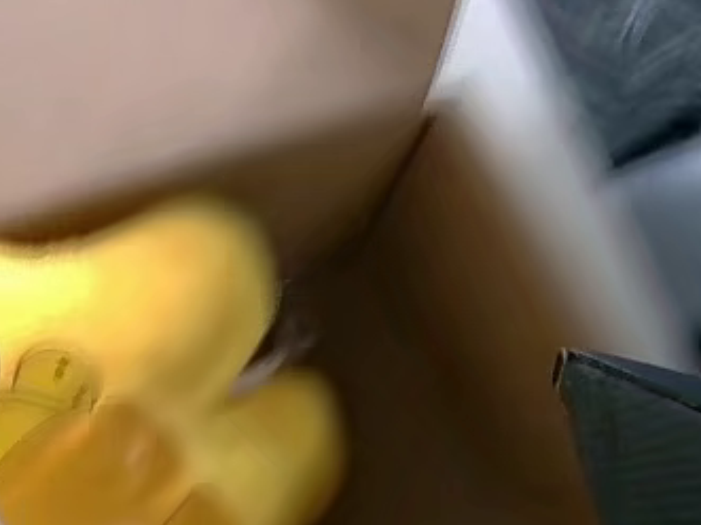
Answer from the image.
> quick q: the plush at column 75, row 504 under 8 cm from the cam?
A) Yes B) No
B) No
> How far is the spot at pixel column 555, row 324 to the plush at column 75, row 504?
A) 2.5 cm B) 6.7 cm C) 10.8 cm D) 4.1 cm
C) 10.8 cm
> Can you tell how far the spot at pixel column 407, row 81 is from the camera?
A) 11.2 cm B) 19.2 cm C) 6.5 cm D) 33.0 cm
B) 19.2 cm
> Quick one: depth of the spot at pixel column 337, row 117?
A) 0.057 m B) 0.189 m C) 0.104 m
B) 0.189 m
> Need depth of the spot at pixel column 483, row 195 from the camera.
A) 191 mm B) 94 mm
A) 191 mm
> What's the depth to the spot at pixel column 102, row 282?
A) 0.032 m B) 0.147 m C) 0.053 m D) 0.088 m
B) 0.147 m
